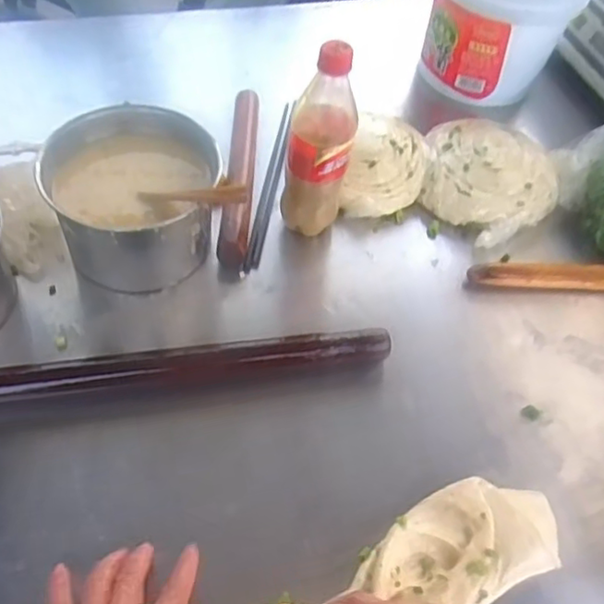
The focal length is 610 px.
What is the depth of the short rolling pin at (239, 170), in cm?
72.9
